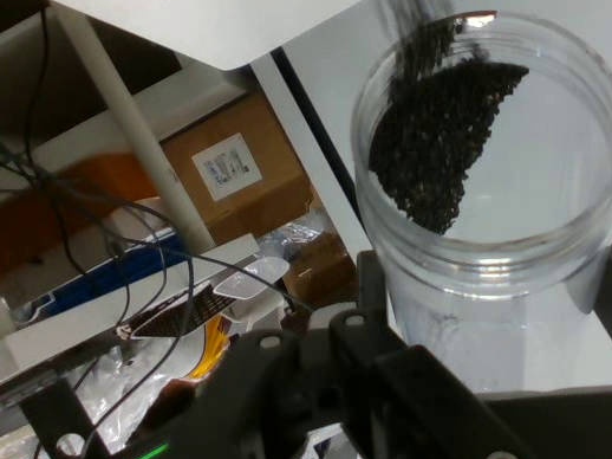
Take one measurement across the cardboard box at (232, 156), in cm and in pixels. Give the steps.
Real size ≈ 24.0 cm
Endpoints: (210, 116), (272, 229)
Apparent size = sqrt((272 - 210)^2 + (229 - 116)^2) = 129 px
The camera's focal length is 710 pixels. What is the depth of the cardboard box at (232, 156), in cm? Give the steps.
Depth = focal length * real size / apparent size = 710 * 24.0 / 129 = 132.1 cm
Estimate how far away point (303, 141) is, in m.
1.144
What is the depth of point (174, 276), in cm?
86.5
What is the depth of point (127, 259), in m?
1.259
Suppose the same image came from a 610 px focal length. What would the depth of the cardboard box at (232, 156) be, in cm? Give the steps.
Depth = focal length * real size / apparent size = 610 * 24.0 / 129 = 113.5 cm
